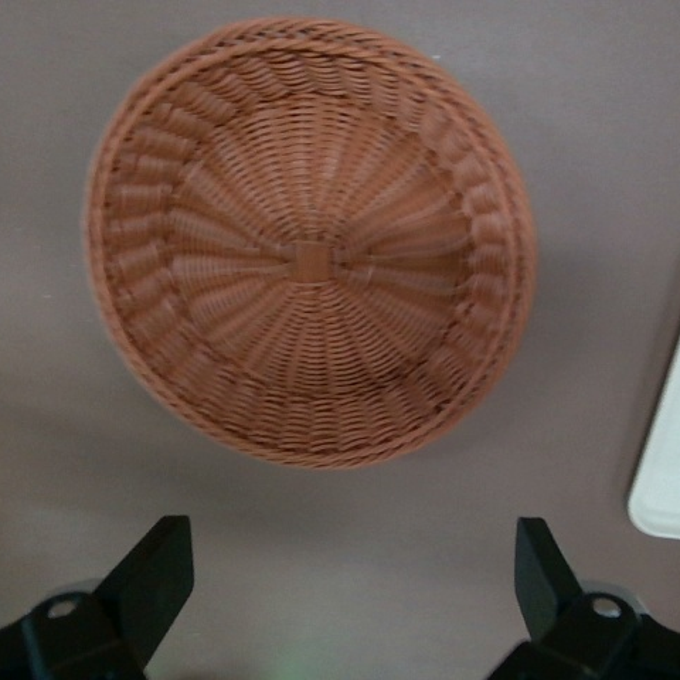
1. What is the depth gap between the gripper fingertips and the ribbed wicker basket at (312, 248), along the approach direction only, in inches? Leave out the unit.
9.6
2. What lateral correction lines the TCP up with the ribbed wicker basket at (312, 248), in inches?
left: 1.9
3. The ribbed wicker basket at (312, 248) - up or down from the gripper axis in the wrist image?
up
